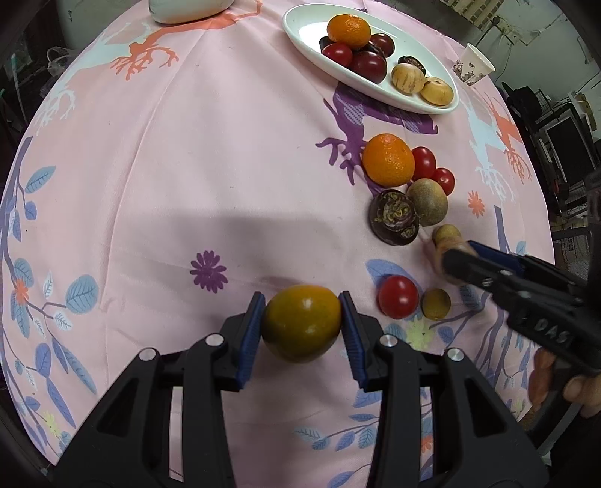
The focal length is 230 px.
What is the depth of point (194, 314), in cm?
13.3
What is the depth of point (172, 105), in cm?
15.7
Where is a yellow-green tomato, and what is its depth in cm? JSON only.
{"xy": [301, 323], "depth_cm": 9.5}
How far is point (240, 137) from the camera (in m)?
0.166
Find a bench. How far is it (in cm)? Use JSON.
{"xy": [187, 169], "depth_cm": 15.1}
